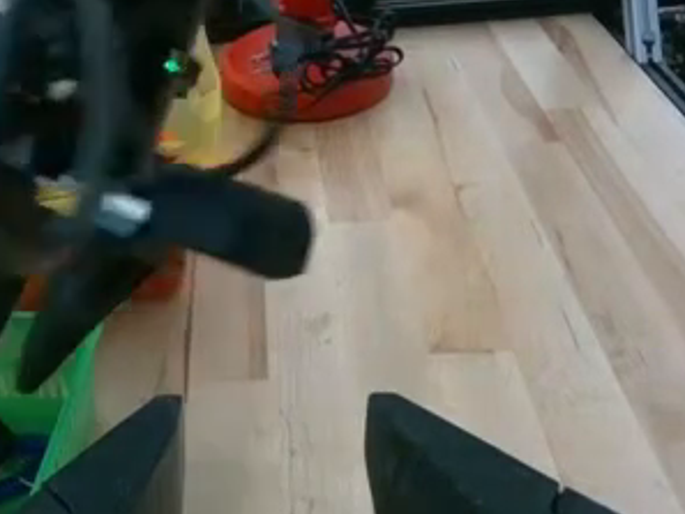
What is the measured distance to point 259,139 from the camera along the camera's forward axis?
58.6 cm

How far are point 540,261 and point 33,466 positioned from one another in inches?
12.53

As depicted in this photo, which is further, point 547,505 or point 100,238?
point 100,238

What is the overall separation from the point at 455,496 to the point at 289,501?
0.925 ft

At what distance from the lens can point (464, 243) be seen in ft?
1.624

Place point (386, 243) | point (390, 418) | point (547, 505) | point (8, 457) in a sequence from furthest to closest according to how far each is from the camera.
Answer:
point (386, 243), point (8, 457), point (390, 418), point (547, 505)

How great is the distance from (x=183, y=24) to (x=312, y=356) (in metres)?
0.206

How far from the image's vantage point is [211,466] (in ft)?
1.169

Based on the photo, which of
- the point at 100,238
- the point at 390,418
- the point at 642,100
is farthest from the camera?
the point at 642,100

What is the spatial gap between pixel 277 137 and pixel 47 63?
1.169 ft

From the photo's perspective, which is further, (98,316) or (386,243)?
(386,243)

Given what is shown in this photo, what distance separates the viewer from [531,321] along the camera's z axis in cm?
44.2

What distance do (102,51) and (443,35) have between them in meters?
0.547

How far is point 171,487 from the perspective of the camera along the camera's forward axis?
8.5cm

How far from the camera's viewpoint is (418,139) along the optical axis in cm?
59.3

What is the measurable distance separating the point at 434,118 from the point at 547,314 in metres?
0.224

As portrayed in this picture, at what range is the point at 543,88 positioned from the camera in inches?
25.71

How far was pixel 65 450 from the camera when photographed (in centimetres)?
30.9

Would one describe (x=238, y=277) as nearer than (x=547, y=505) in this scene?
No

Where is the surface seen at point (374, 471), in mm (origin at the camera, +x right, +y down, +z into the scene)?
(4, 30, 104)

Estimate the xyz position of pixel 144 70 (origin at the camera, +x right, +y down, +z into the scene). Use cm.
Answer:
(-7.0, -6.6, 25.9)

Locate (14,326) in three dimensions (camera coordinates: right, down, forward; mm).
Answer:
(-162, 34, 348)

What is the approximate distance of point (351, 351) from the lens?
41.9cm
